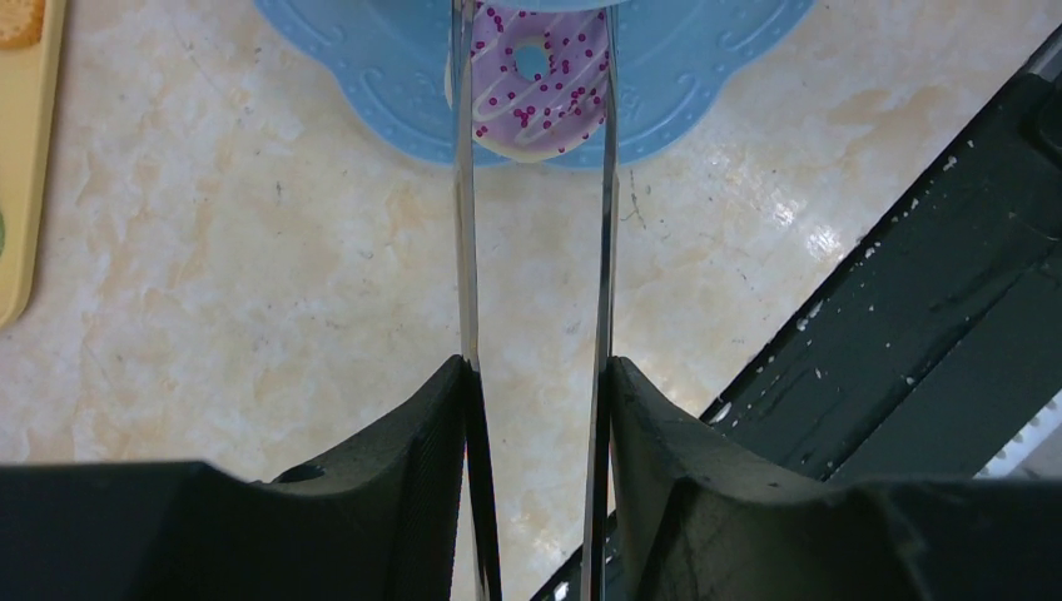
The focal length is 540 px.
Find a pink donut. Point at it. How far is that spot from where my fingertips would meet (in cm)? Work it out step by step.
Where the fingertips would meet: at (540, 371), depth ≈ 14.9 cm
Pink donut: at (540, 113), depth ≈ 19.7 cm
Forward = object depth − fingertip depth = 19.7 − 14.9 = 4.8 cm
Right of the fingertips ≈ 0.0 cm
Down from the fingertips ≈ -8.7 cm
Straight-line distance = √(forward² + right² + down²) = √(4.8² + 0.0² + (-8.7)²) = 9.9 cm
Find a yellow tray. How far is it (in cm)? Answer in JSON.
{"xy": [31, 63], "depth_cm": 25.3}
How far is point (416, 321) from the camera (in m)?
0.268
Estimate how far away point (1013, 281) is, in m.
0.252
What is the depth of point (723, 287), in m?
0.261
